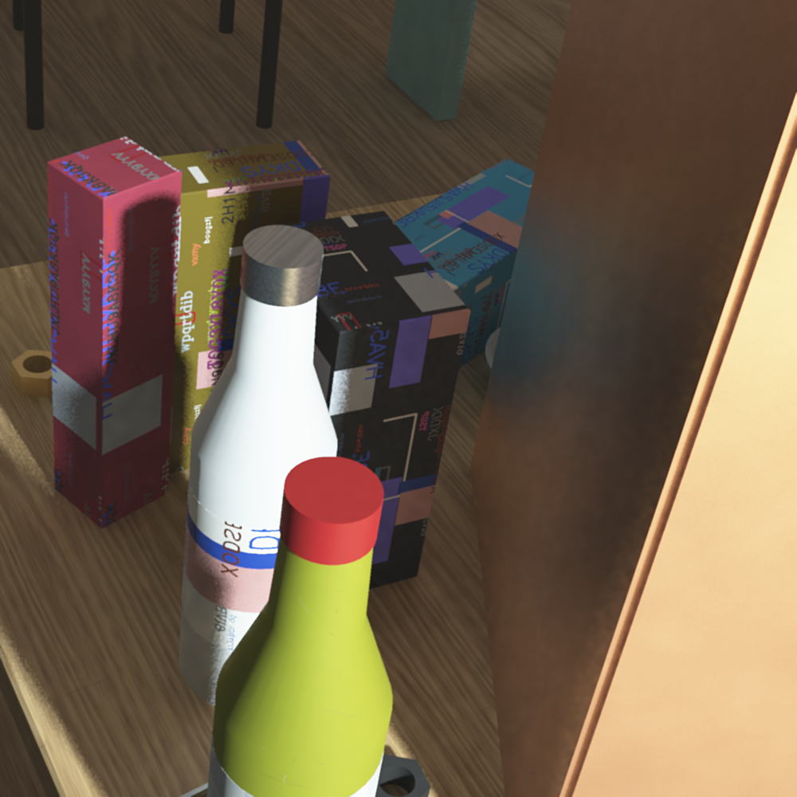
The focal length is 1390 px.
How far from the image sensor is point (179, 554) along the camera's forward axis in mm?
705

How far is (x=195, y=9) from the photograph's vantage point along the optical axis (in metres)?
2.721

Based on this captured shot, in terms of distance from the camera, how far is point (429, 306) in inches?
24.00

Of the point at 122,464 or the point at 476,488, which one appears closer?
the point at 122,464

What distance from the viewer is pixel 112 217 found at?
1.976ft

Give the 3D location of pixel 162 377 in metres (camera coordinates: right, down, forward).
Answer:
(-0.116, -0.010, 0.685)

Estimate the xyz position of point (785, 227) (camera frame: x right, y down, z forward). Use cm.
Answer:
(10.1, -4.5, 36.3)

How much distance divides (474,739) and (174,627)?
153 mm

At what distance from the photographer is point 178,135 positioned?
2.309 metres

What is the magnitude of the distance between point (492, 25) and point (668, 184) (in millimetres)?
2509

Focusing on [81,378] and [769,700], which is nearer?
[769,700]

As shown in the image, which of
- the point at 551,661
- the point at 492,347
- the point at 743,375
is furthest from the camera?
the point at 492,347

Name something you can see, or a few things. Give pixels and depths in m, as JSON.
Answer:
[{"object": "nut", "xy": [33, 373], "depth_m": 0.782}, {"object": "bottle", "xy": [309, 652], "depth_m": 0.434}]

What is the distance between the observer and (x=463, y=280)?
81.2cm

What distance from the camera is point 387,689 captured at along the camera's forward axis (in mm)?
467

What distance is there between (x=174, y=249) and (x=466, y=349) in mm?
263

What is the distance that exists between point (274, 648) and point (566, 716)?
0.445 feet

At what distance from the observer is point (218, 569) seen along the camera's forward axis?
581mm
